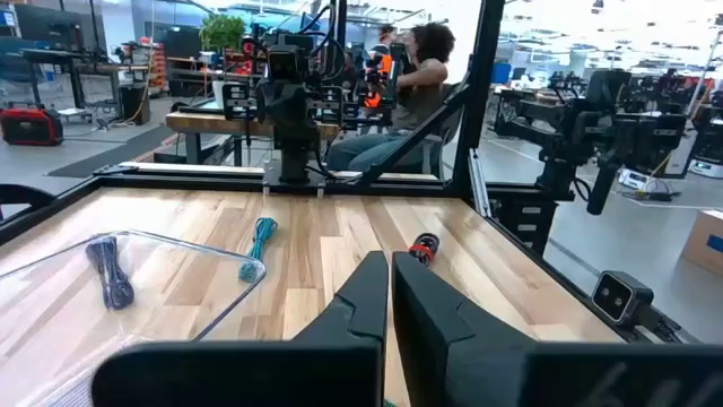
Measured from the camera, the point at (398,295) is 88 mm away.
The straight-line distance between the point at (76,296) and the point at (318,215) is 363 mm.
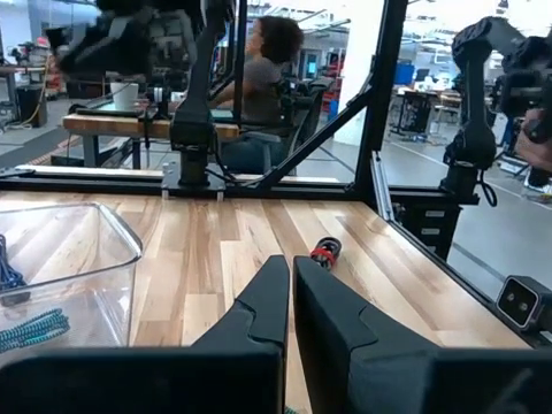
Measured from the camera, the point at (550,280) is 2448 mm away.
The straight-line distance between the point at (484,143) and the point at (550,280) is 2170 mm.
